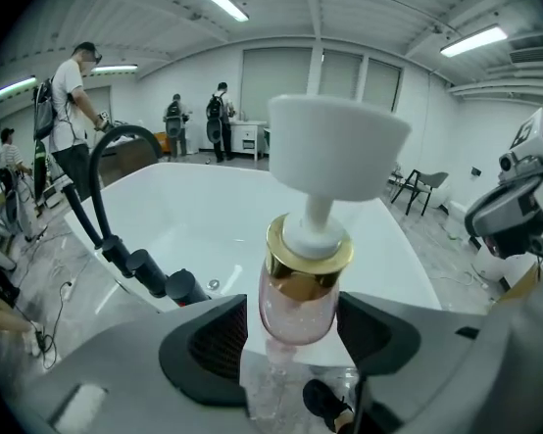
Query: Depth to the point at 409,235, please.
(a) 42.6 cm (b) 62.7 cm (c) 92.1 cm (d) 135.3 cm
Result: (d) 135.3 cm
Query: Need to know if the point at 233,128 is further from the camera than the point at 213,111.
(a) No (b) Yes
Result: (b) Yes
Query: depth of the point at 187,165
(a) 16.7 cm (b) 29.1 cm (c) 88.1 cm (d) 50.6 cm
Result: (c) 88.1 cm
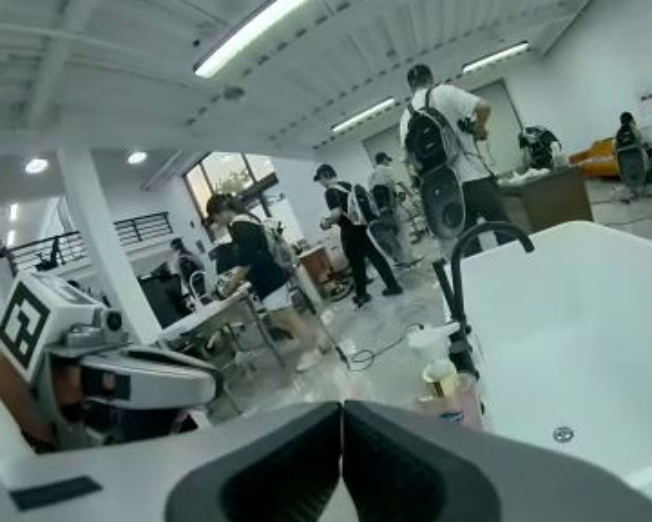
Query: Depth to the bottle @ 451,394, please.
(a) 42.0 cm (b) 15.9 cm (c) 25.9 cm
Result: (c) 25.9 cm
Query: Need to know if the point at 134,428 is further from the camera than the point at 303,200.
(a) No (b) Yes
Result: (a) No
Query: depth of the point at 453,377
(a) 26.6 cm (b) 64.3 cm (c) 99.9 cm (d) 41.3 cm
Result: (a) 26.6 cm
